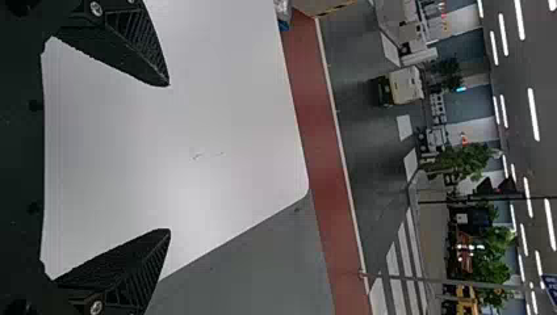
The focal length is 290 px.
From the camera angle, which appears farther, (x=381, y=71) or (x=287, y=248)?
(x=381, y=71)

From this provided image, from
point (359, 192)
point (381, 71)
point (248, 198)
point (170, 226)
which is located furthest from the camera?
point (381, 71)

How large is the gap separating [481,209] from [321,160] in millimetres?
10339

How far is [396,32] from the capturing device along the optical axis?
7093 mm

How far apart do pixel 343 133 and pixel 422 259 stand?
4283 millimetres

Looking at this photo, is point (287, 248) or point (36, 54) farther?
point (287, 248)

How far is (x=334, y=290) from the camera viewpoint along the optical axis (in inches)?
102.79

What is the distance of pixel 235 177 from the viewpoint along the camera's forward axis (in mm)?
475

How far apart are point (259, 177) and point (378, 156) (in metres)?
4.315

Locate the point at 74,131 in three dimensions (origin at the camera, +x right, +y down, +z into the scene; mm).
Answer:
(-211, -25, 286)

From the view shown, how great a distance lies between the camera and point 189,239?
1.261ft

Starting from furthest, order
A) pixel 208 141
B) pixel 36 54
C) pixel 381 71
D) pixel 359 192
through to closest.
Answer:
pixel 381 71, pixel 359 192, pixel 208 141, pixel 36 54

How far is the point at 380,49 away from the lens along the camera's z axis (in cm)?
585.9

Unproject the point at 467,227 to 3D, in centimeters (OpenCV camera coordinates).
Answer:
(685.8, 266.3, 1052.4)

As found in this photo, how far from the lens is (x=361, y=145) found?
3.884 m

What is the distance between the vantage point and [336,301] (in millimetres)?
2618

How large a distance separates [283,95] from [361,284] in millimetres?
3113

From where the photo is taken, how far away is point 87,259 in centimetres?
28.0

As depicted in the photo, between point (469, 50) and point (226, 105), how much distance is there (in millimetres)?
12312

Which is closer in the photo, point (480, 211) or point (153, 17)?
point (153, 17)

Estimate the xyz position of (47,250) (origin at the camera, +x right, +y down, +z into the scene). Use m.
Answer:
(-0.213, 0.085, 0.257)

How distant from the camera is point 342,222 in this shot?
2942mm

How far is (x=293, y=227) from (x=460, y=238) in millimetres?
10892
